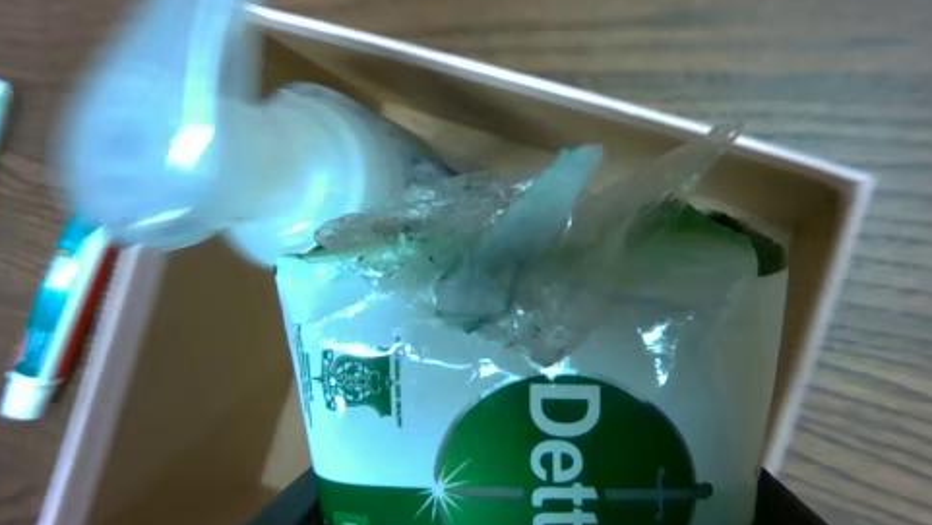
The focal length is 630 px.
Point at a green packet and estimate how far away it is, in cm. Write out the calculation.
Location: (529, 485)
Edges: (310, 451), (770, 397)
Apparent size = √((770 - 310)² + (451 - 397)²) = 463 px
Actual size ≈ 5.1 cm
Distance = focal length × actual size / apparent size = 630 × 5.1 / 463 = 6.9 cm
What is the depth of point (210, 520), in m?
0.244
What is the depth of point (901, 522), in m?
0.220
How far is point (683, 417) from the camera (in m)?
0.065
